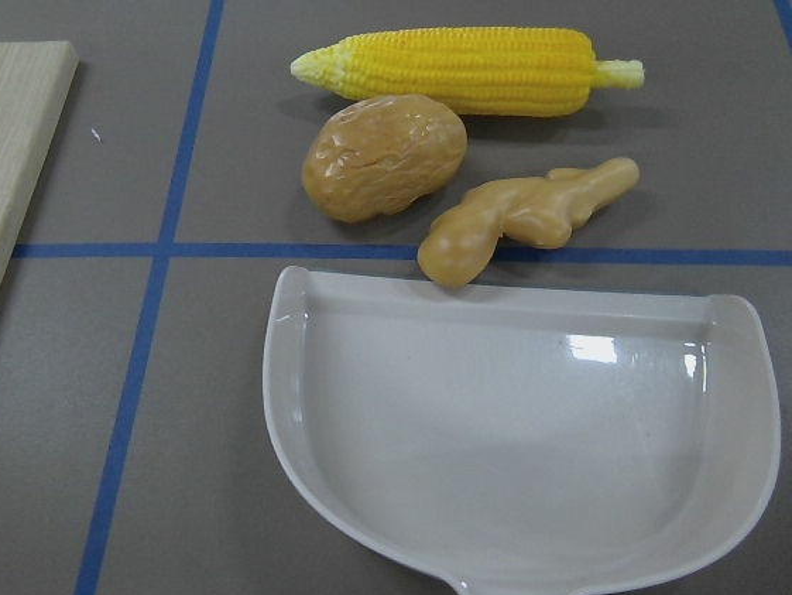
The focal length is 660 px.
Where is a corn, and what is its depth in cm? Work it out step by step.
Position in the image: (479, 69)
Edges: (291, 64), (642, 75)
Apparent span = sqrt((642 - 291)**2 + (75 - 64)**2) = 351 px
Physical span ~ 21.1 cm
Distance from the camera = focal length * physical span / apparent span = 660 * 21.1 / 351 = 39.7 cm
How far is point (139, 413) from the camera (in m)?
0.344
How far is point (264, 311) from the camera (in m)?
0.366
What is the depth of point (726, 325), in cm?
33.1
